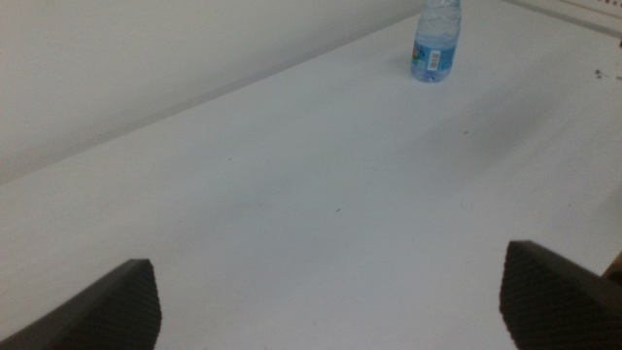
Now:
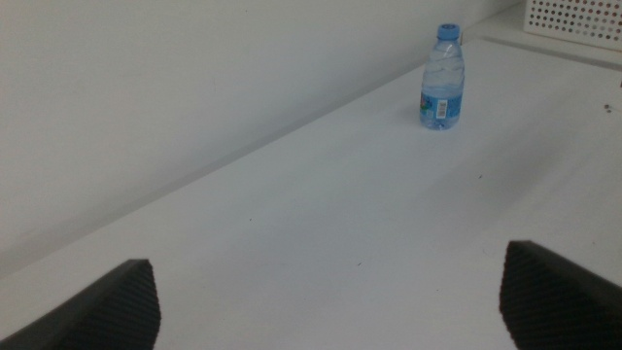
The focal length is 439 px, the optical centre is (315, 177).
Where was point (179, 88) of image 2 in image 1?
[160, 14]
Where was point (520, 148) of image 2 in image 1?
[508, 106]
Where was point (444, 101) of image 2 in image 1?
[437, 52]
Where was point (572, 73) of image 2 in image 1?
[568, 35]
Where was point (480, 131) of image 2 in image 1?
[470, 87]
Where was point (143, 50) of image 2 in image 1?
out of view
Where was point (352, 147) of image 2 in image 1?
[339, 93]
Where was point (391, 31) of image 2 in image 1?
out of view
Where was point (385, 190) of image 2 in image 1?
[369, 139]
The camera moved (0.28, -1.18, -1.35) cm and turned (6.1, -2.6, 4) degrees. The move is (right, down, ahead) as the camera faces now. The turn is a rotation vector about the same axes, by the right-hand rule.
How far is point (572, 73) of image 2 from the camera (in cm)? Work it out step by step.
Same point in image 1: (568, 35)
Lens distortion: small
Without the rotation = (568, 35) rotated by (-6.1, 2.6, -4) degrees = (578, 64)
Disparity in y = 64 − 73 = -9 px, too small to triangulate
Depth by eye ≈ 83.7 cm
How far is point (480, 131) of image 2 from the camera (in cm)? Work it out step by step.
Same point in image 1: (470, 87)
Lens distortion: small
Without the rotation = (470, 87) rotated by (-6.1, 2.6, -4) degrees = (485, 123)
Disparity in y = 123 − 131 = -8 px, too small to triangulate
Depth by eye ≈ 70.9 cm
